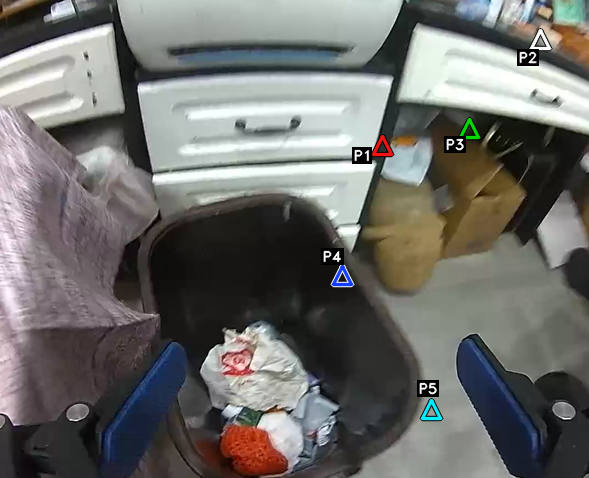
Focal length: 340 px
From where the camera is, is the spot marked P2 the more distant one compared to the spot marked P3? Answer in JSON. {"result": false}
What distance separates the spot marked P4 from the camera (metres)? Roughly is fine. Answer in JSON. {"result_m": 0.35}
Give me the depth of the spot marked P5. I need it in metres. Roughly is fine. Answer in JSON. {"result_m": 0.73}
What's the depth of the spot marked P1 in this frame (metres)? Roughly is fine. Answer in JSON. {"result_m": 0.67}
